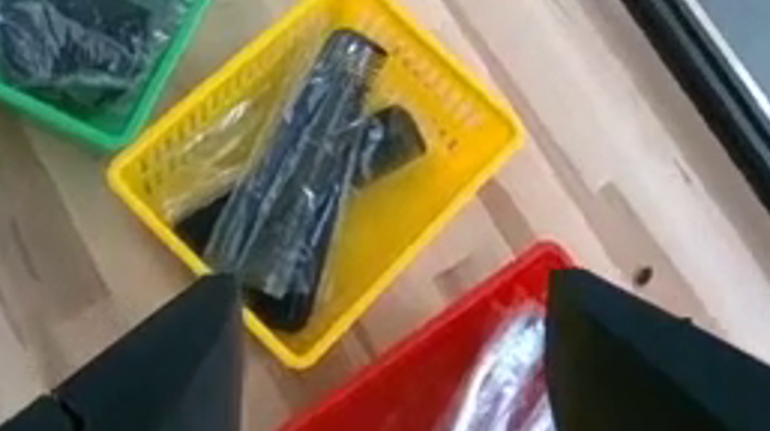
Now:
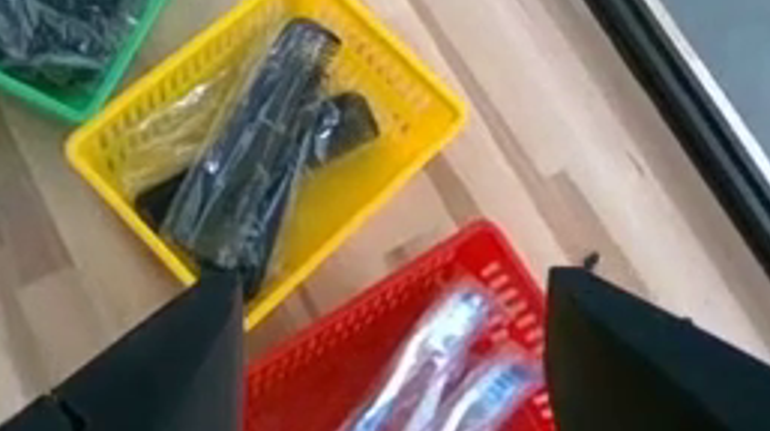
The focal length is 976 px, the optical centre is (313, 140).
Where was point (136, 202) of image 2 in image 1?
[178, 229]
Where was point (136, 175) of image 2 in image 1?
[176, 200]
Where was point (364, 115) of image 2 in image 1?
[409, 130]
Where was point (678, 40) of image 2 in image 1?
[721, 45]
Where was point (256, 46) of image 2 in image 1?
[299, 60]
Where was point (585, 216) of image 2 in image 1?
[637, 231]
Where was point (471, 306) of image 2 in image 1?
[536, 333]
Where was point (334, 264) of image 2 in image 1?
[390, 293]
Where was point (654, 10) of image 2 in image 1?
[696, 14]
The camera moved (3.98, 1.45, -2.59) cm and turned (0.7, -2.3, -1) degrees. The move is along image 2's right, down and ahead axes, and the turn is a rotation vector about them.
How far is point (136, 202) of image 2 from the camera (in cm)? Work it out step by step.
Match in image 1: (178, 229)
Lens distortion: small
With the camera's turn undone = (178, 229) rotated by (-0.7, 2.3, 1) degrees = (216, 239)
Shift in x = 216 − 136 = 80 px
Pixels from centre = 216 − 313 = -97 px
Depth = (focal length × move right − pixels from centre × move ahead) ÷ shift = (976 × 3.98 − (-97) × (-2.59)) ÷ 80 = (3884.48 − 251.23) ÷ 80 = 3633.25 ÷ 80 = 45.4 cm
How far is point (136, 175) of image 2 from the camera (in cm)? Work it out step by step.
Match in image 1: (176, 200)
Lens distortion: small
With the camera's turn undone = (176, 200) rotated by (-0.7, 2.3, 1) degrees = (215, 210)
Shift in x = 215 − 136 = 79 px
Pixels from centre = 215 − 313 = -98 px
Depth = (focal length × move right − pixels from centre × move ahead) ÷ shift = (976 × 3.98 − (-98) × (-2.59)) ÷ 79 = (3884.48 − 253.82) ÷ 79 = 3630.66 ÷ 79 = 46.0 cm
